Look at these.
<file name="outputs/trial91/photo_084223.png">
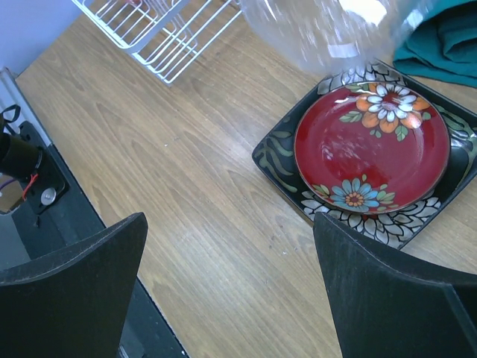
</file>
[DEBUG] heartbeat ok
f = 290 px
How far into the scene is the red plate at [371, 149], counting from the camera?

about 0.33 metres

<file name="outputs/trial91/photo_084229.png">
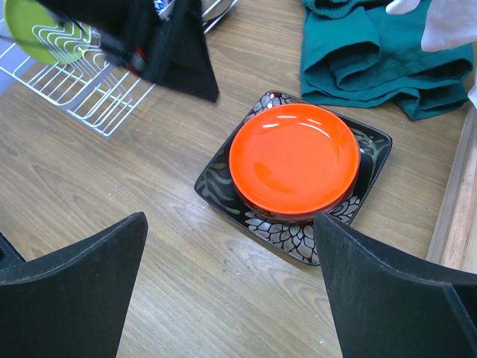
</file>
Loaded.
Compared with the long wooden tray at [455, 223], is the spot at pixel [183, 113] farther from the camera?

yes

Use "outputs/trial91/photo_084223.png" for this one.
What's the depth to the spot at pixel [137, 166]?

about 0.44 metres

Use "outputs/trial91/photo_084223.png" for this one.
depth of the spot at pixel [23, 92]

about 0.59 metres

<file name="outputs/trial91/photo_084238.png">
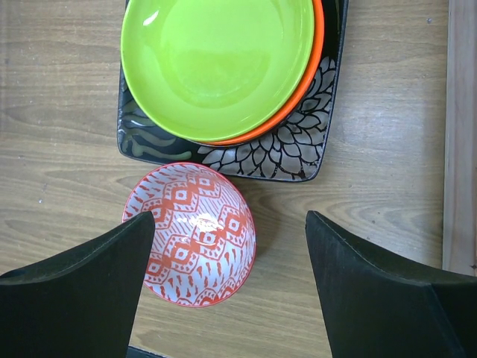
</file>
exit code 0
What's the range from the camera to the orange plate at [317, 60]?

about 0.20 metres

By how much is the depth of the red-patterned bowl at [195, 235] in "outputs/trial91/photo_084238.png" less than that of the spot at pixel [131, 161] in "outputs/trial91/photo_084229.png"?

0.18 metres

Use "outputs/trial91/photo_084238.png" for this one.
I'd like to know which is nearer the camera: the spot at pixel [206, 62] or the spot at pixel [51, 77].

the spot at pixel [206, 62]

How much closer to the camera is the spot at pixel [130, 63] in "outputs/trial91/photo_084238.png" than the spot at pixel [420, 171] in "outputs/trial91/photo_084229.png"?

0.12 metres

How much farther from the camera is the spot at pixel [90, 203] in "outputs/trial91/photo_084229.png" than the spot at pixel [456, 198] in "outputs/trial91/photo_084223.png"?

0.14 metres

